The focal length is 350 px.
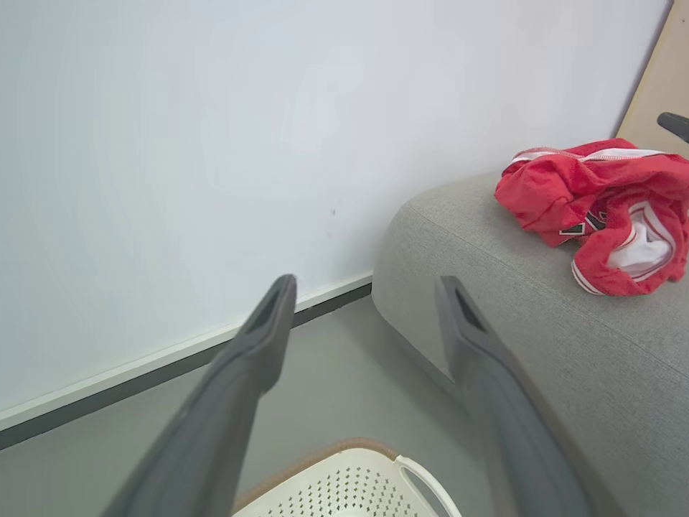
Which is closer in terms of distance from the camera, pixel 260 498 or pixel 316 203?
pixel 260 498

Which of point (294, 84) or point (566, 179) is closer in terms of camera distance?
point (566, 179)

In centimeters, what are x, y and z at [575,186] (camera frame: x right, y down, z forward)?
(28.5, -8.9, 40.6)

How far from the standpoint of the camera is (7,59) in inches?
12.96

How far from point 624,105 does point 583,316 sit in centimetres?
123.0

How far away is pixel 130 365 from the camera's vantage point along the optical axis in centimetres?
55.4

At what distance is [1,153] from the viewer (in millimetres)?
358

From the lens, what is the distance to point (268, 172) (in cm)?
54.1

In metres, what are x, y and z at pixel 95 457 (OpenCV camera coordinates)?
(-0.369, 0.294, 0.496)

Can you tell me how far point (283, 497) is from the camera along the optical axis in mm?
380

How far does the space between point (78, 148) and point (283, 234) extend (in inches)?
11.81

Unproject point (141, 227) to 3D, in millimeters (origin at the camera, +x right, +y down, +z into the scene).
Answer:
(-271, -42, 474)

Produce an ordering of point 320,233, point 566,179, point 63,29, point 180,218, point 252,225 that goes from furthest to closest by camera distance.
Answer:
point 320,233, point 252,225, point 180,218, point 566,179, point 63,29

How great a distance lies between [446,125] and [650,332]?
1.728 feet

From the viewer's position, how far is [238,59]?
0.445m

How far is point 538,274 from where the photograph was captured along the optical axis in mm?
415

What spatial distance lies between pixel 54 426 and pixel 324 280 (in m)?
0.508

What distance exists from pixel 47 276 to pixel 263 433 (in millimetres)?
372

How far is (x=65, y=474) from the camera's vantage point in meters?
0.474

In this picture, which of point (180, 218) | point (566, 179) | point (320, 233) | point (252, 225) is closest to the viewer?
point (566, 179)

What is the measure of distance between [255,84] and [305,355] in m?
0.477

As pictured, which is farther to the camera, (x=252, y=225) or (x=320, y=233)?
(x=320, y=233)

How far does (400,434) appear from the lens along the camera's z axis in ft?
1.840
